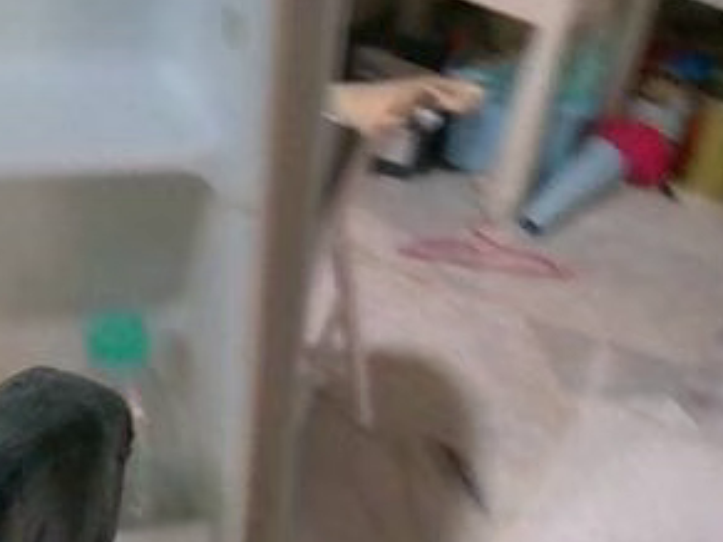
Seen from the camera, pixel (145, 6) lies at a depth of 426mm.
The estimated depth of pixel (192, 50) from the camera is 415mm.
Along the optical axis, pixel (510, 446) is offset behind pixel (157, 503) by 652mm.
